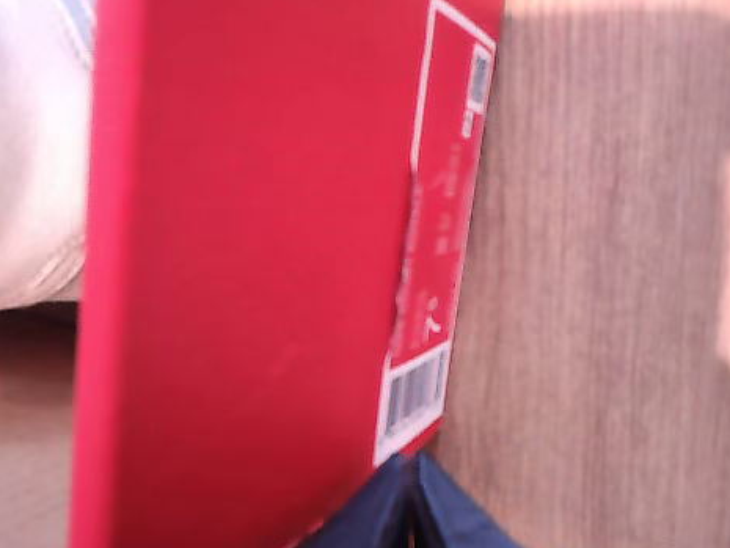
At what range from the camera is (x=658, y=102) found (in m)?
0.153

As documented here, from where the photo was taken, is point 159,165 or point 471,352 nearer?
point 159,165

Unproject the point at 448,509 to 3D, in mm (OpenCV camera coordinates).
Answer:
(12, 35, 102)

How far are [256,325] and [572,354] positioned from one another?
0.319ft

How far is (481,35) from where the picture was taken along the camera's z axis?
0.145m

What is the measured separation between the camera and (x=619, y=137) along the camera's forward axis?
6.16 inches

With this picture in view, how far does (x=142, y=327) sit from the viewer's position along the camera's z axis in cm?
7.0

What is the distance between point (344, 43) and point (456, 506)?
67mm

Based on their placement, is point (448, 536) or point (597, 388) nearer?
point (448, 536)

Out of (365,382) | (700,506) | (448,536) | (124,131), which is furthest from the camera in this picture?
(700,506)

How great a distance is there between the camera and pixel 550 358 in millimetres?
165

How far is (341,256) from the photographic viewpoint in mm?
105

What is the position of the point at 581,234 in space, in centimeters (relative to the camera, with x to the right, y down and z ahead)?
(4.9, -0.9, 16.1)

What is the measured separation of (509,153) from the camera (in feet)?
0.549

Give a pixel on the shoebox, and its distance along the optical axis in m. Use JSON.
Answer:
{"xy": [250, 247], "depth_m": 0.084}

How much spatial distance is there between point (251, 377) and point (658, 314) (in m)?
0.102

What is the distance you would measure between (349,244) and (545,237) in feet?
0.239

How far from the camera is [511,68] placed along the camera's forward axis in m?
0.166
